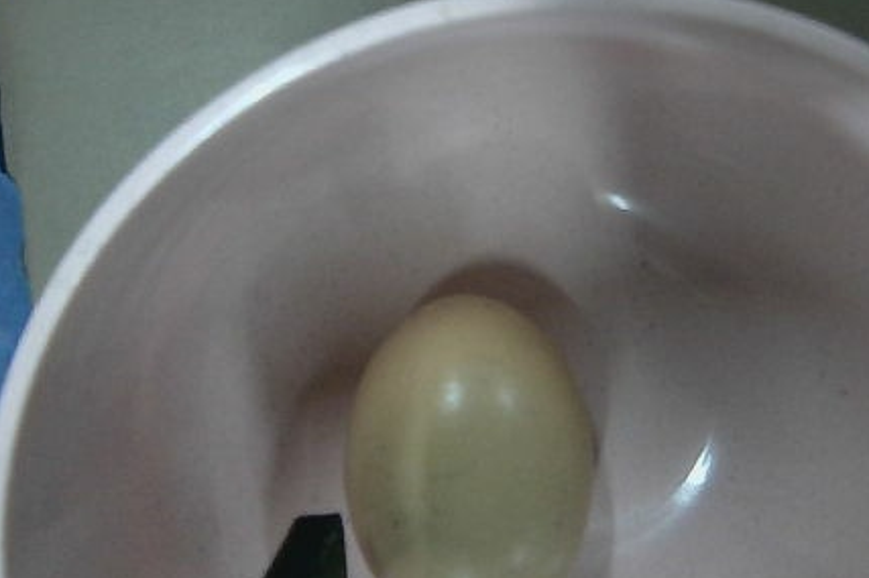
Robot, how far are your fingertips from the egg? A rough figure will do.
Estimated at 3 cm.
